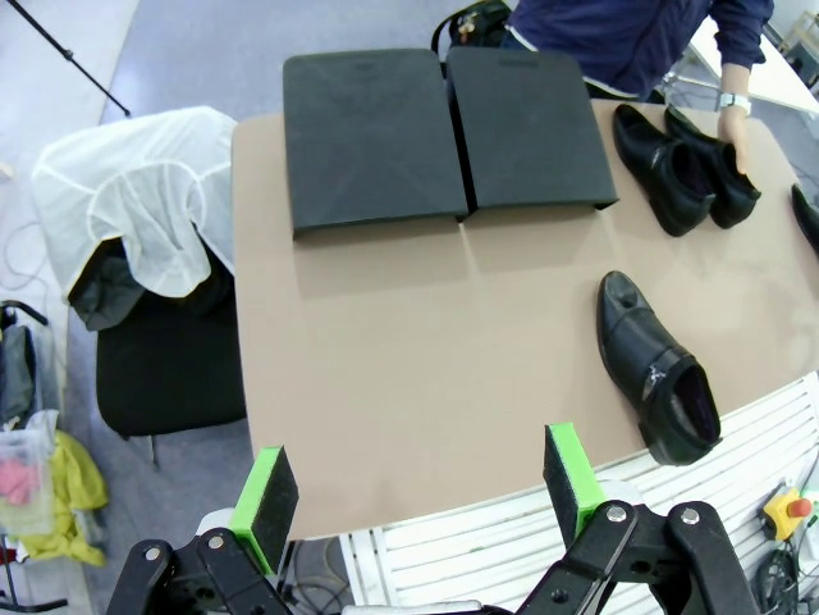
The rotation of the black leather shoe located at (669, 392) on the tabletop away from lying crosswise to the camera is 71 deg.
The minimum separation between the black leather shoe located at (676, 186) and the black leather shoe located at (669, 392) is 15 cm.
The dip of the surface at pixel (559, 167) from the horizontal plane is 15 deg.
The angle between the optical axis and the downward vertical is 22 deg.
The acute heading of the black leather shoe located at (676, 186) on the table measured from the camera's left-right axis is 71 deg.
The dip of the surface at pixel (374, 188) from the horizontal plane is 14 deg.
